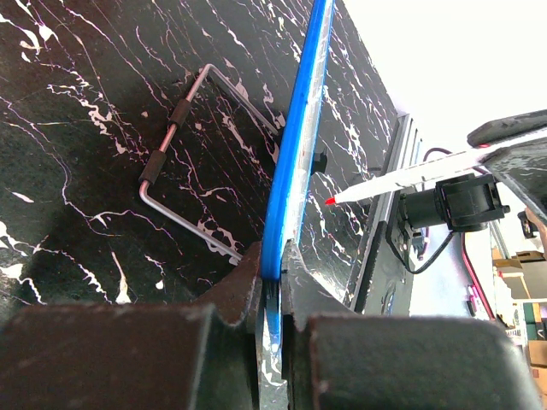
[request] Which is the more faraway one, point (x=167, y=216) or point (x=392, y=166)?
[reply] Point (x=392, y=166), by depth.
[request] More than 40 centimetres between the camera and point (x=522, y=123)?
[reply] no
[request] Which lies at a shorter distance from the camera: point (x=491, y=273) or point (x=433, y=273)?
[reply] Point (x=433, y=273) is closer to the camera.
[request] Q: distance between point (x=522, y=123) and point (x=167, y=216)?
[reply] Roughly 21.9 centimetres.
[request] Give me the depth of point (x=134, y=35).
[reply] Roughly 25.5 centimetres.
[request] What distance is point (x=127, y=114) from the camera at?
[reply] Depth: 23.5 centimetres.
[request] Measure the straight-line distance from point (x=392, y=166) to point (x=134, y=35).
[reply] Estimated: 48.1 centimetres.
